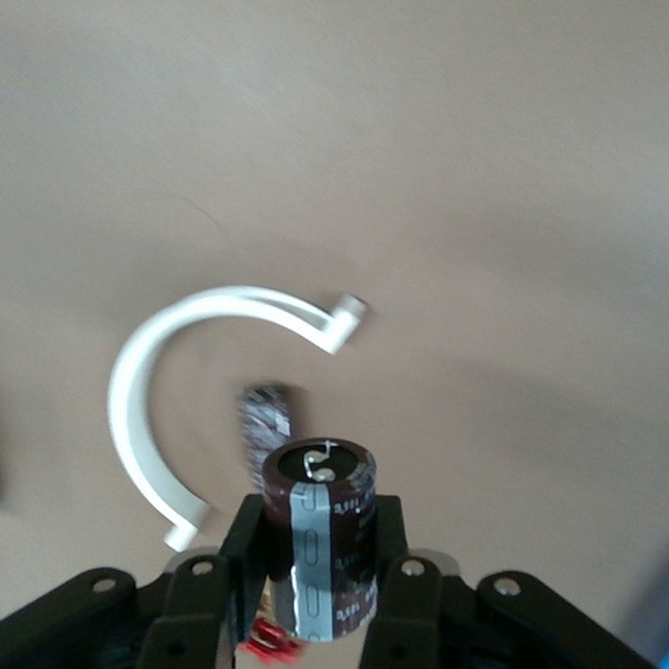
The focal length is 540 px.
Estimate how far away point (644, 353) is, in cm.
29.0
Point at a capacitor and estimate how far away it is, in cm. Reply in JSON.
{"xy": [317, 480], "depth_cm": 13.6}
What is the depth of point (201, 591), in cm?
10.8
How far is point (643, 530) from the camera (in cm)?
32.4
